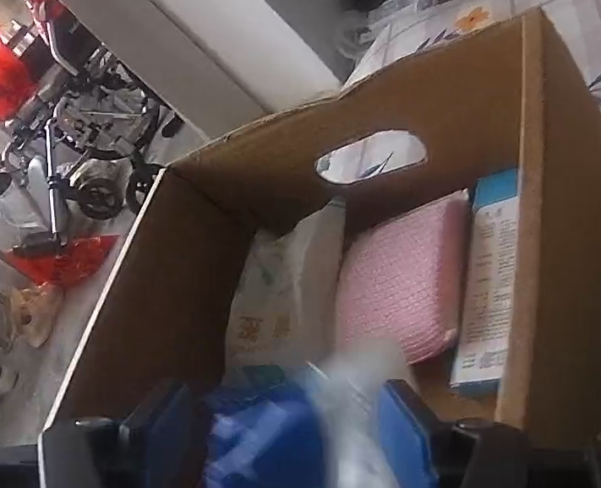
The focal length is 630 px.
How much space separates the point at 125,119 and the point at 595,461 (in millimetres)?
2145

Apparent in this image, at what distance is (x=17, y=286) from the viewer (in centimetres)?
247.8

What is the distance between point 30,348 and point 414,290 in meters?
2.280

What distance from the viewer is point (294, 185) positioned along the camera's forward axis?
476 millimetres

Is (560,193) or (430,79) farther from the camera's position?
(430,79)

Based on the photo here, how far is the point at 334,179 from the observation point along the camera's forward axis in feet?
1.496

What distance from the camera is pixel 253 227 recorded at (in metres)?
0.532

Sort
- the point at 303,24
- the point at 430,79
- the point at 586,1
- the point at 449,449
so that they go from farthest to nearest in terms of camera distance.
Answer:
the point at 303,24
the point at 586,1
the point at 430,79
the point at 449,449

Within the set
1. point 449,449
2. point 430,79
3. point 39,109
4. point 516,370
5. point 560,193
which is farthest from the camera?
point 39,109

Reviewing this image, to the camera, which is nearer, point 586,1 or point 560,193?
point 560,193

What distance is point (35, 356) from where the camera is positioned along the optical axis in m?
2.250

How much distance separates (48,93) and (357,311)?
1926 millimetres

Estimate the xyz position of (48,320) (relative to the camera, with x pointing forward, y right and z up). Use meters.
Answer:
(2.270, -0.957, -0.288)

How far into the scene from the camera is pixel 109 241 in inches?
87.25

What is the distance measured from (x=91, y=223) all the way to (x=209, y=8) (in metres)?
1.053

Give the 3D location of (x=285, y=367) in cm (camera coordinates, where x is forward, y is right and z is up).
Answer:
(41.8, -1.0, -8.2)

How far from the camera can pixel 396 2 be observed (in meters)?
1.695

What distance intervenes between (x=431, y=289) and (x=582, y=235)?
0.107 meters

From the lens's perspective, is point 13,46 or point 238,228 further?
point 13,46

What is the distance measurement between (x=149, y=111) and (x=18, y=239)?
71.9 centimetres

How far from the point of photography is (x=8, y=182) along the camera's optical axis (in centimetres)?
210.2

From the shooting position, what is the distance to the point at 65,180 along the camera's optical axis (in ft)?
6.677

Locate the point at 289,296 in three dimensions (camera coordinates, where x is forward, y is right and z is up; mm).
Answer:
(440, -8, -36)
